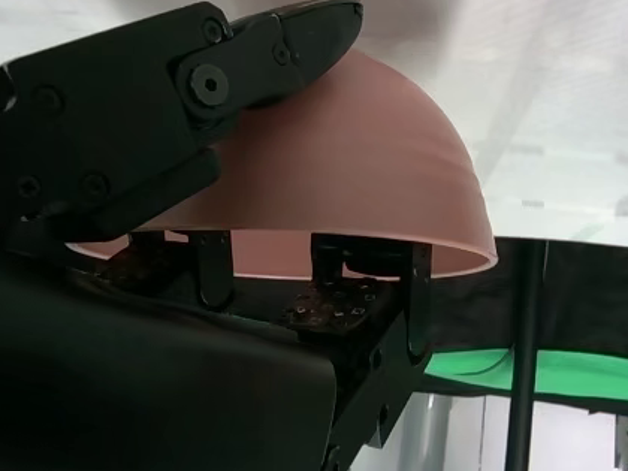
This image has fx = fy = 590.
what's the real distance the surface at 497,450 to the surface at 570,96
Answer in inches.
64.6 inches
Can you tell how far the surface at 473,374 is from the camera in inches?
30.0 inches
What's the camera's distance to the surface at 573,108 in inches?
9.8 inches
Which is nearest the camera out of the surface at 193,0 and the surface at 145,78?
The surface at 145,78
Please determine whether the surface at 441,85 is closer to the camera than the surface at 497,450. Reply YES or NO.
YES
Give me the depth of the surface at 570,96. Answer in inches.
9.4 inches
